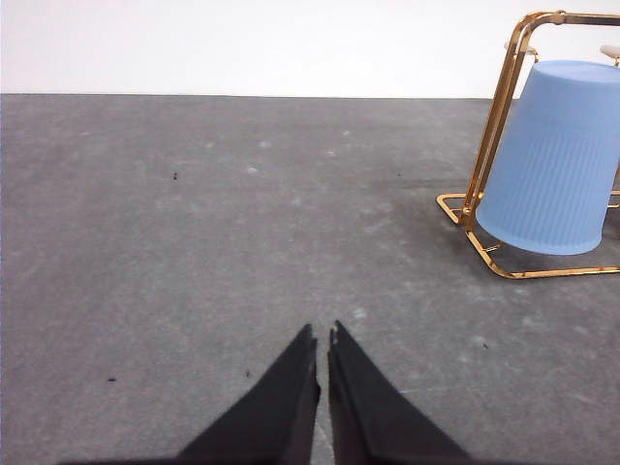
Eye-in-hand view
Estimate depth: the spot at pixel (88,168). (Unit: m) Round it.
It's roughly 0.46 m from the lens.

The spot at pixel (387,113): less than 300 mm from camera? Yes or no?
No

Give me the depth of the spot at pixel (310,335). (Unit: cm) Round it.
Estimated at 12 cm.

